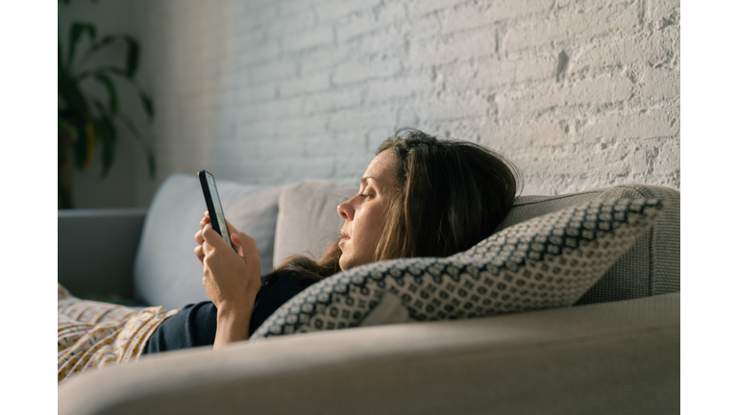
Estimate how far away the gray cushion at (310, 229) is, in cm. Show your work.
Opposite edges: (316, 180), (316, 260)
Actual size ≈ 21.4 cm
Apparent size = 260 − 180 = 80 px
Focal length ≈ 540 px
Distance from the camera = focal length × actual size / apparent size = 540 × 21.4 / 80 = 144.4 cm
